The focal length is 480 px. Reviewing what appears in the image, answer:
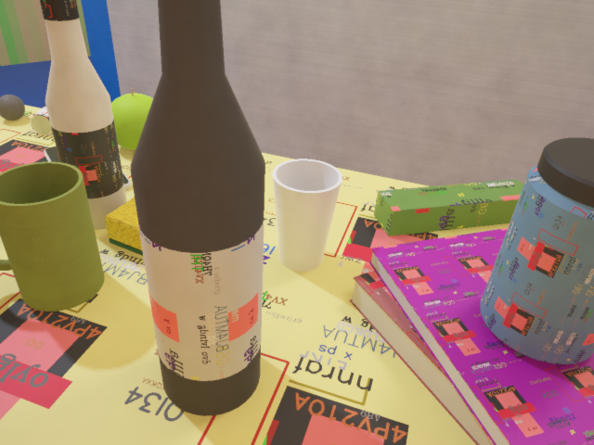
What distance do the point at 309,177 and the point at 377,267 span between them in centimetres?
11.3

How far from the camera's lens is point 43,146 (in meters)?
0.685

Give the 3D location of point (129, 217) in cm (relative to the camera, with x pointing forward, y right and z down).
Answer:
(49.0, -17.2, -0.5)

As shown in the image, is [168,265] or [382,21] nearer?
[168,265]

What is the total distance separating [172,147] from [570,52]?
0.824 metres

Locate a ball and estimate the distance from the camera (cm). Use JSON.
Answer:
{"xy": [10, 108], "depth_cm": 72.6}

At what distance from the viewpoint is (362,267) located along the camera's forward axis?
1.643 feet

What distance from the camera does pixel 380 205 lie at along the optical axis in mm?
560

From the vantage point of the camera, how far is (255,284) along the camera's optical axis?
0.306 metres

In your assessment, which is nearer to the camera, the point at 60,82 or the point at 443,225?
the point at 60,82

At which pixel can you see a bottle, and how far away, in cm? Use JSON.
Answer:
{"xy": [82, 112], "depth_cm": 45.4}

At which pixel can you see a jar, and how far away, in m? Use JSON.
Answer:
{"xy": [577, 247], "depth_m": 0.294}

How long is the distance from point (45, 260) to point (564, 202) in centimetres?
38.3

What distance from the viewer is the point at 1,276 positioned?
45.6 cm

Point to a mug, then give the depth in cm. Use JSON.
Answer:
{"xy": [41, 234], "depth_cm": 37.8}

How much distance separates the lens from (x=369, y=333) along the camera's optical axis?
425 mm

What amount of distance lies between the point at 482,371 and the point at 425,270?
0.361 ft

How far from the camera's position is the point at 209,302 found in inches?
11.27

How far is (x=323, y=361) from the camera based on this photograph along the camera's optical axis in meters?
0.397

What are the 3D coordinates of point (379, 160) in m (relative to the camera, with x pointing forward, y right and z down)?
(1.038, 0.176, -0.132)

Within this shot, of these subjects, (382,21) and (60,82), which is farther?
(382,21)
